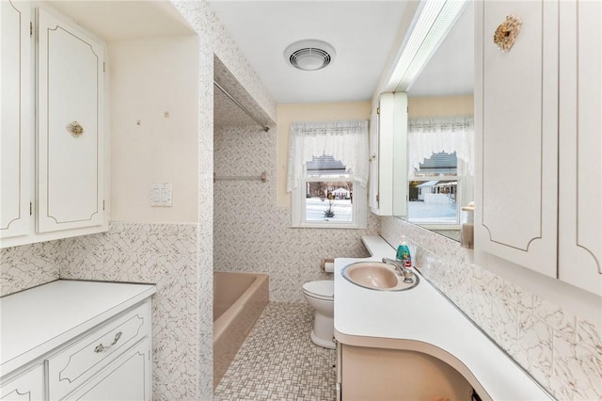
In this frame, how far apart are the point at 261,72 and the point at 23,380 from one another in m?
2.30

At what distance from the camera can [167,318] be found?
144 centimetres

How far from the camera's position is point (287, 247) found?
3008 mm

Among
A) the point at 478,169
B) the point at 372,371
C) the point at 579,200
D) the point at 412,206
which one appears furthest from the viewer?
the point at 412,206

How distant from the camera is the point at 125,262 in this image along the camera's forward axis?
1465mm

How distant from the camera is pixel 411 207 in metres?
1.91

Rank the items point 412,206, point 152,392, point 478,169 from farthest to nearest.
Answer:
point 412,206, point 152,392, point 478,169

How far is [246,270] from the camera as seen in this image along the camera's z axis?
10.1ft

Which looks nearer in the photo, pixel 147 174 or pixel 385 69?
pixel 147 174

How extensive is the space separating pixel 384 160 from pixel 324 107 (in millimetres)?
1134

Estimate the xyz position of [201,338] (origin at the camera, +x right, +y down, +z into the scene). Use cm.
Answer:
(-56, 77, 143)

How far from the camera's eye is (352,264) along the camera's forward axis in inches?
72.3

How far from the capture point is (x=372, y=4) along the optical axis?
57.8 inches

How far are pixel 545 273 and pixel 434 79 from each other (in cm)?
144

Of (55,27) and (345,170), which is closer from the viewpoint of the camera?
(55,27)

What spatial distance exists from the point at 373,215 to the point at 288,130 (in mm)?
1403

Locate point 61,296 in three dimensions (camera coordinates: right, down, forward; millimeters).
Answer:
(-1215, 485, 1296)

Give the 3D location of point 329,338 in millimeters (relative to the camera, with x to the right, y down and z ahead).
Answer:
(244, 1173, 2174)

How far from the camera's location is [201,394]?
1.43 m

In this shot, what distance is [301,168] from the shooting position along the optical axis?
297 cm

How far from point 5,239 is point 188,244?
2.26 ft

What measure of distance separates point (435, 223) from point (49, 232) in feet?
6.52
